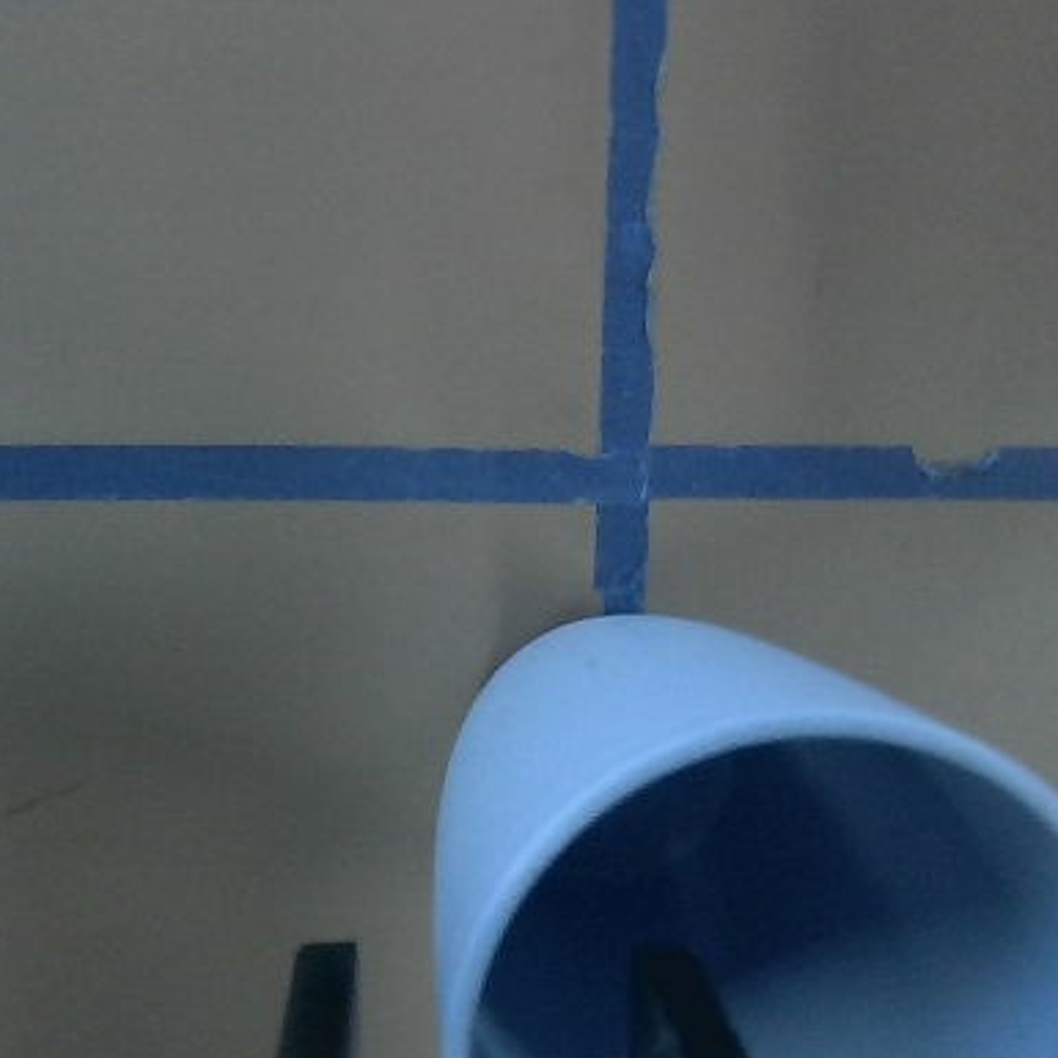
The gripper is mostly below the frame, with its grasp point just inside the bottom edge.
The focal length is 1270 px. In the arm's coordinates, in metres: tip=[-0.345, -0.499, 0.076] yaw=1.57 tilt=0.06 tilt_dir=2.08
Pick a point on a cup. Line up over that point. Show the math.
Cup: at (919, 935)
Where the gripper would land: (490, 1025)
Error right in the image ≈ 0.063 m
Error up in the image ≈ 0.003 m
Image right, in the arm's axes = (cos(yaw), sin(yaw)) = (cos(1.57), sin(1.57)) = (0.001, 1.000)
Image up, in the arm's axes = (-sin(yaw), cos(yaw)) = (-1.000, 0.001)
Move = error right × image right + error up × image up = 0.063 × (0.001, 1.000) + 0.003 × (-1.000, 0.001) = (-0.003, 0.063) m
Goal = tip + move = (-0.345, -0.499) + (-0.003, 0.063) = (-0.348, -0.436) m
Length of the move = √((-0.003)² + 0.063²) = 0.063 m
Lined up already (within 0.02 m)? 0.063 ≥ 0.02, so no
